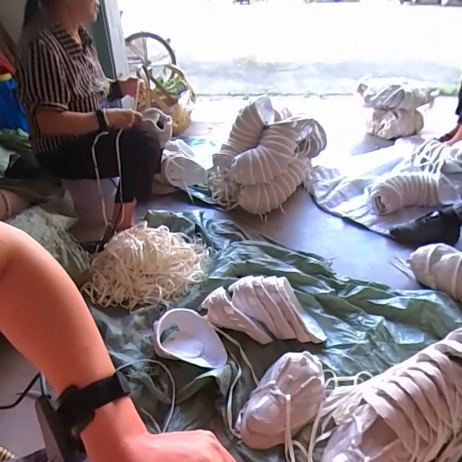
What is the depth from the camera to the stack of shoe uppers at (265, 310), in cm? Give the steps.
Edge pixels: (200, 305), (326, 338)
Physical size across the line of sight ≈ 38.5 cm
Size in pixels = √((326 - 200)² + (338 - 305)²) = 130 px
Focal length ≈ 360 px
Depth = focal length × physical size / size in pixels = 360 × 38.5 / 130 = 106.6 cm
